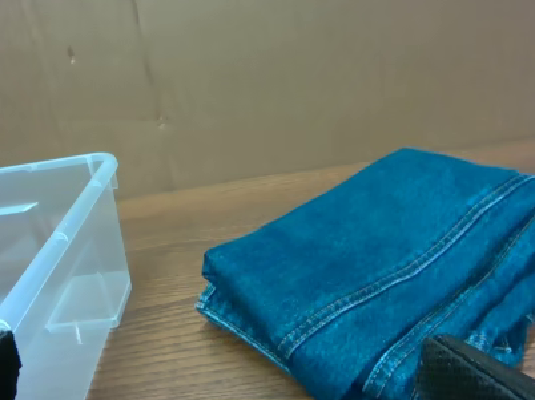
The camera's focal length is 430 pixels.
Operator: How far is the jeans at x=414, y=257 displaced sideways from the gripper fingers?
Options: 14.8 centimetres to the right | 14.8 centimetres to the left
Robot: 14.8 centimetres to the right
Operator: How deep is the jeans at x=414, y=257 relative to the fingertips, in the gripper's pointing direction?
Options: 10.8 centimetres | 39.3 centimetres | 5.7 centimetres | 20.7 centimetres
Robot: 20.7 centimetres
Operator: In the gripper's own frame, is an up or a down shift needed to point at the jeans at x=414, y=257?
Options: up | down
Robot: down
